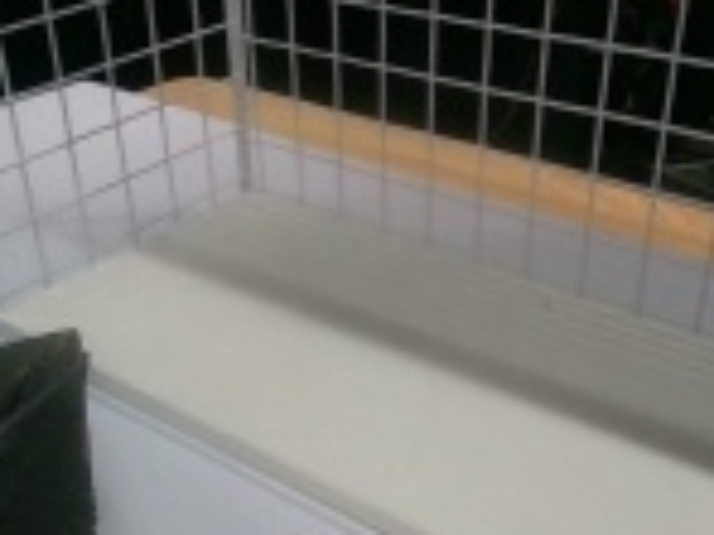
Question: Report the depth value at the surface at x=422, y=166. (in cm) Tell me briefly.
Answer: Maybe 56.4 centimeters.

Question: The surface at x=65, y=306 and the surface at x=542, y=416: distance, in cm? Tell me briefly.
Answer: About 20.3 centimeters apart.

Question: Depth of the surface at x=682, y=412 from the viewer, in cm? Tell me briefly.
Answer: 36.6 centimeters from the camera.

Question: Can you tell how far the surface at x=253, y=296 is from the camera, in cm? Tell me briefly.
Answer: Roughly 44.5 centimeters.

